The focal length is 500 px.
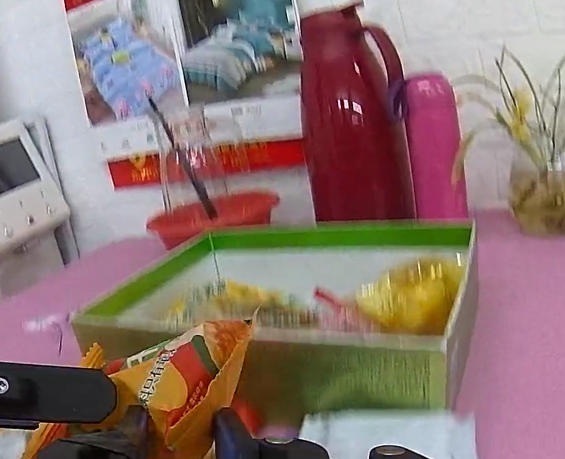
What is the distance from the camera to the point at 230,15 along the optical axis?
714 millimetres

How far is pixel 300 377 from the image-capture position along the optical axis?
0.28 meters

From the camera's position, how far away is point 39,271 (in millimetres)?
884

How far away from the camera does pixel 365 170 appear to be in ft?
2.05

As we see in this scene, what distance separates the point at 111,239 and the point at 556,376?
31.92 inches

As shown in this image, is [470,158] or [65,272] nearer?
[470,158]

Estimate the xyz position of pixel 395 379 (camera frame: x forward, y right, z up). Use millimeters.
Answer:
(260, 62, -77)

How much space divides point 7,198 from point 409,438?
0.79 metres

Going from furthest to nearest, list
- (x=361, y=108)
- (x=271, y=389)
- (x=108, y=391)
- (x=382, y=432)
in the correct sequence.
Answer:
(x=361, y=108), (x=271, y=389), (x=382, y=432), (x=108, y=391)

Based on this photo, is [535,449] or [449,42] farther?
[449,42]

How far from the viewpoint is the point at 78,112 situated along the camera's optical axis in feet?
2.82

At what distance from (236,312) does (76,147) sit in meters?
0.63

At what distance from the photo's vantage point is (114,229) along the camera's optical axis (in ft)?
3.01

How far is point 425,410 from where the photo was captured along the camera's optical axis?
25.7 cm

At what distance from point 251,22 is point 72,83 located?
0.36 meters

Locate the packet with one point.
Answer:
(190, 386)

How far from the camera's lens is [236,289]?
441 mm

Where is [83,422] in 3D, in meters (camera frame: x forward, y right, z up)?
(0.138, -0.059, -0.058)
